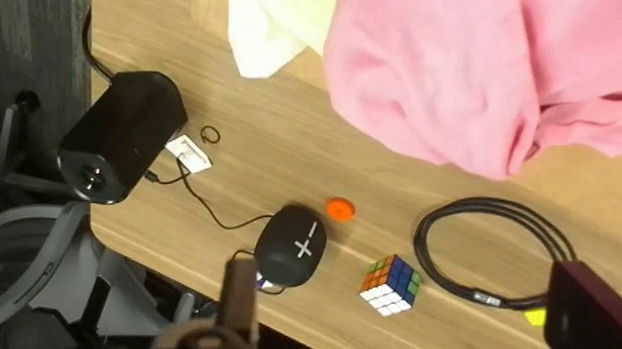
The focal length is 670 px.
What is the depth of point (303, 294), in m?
1.190
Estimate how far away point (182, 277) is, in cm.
132.2
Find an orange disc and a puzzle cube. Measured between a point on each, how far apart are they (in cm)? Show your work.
Orange disc: pixel (340, 209), depth ≈ 97.6 cm
Puzzle cube: pixel (391, 284), depth ≈ 98.6 cm
Offset in the image plane ≈ 13.2 cm
Depth offset = 98.6 - 97.6 = 1.0 cm
Total distance = sqrt(offset in the image plane^2 + depth offset^2) = sqrt(13.2^2 + 1.0^2) = 13.2 cm
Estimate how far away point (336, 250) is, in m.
1.059
